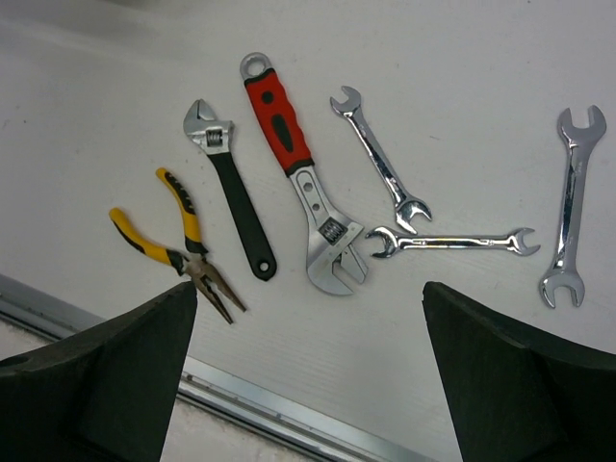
distance from the counter @ <97, 115> to the point at <265, 232> = 22.1cm
the point at <260, 231> distance to camera = 35.2cm
the point at <384, 309> or the counter @ <97, 115> farther away = the counter @ <97, 115>
camera-to-point at <594, 286> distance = 31.8cm
est. distance the point at <208, 188> to the point at <260, 231> = 7.0cm
range to the point at <265, 232> = 35.7cm
the point at <208, 188> distance from lens = 36.9cm
the point at <520, 184> depth value = 33.7cm
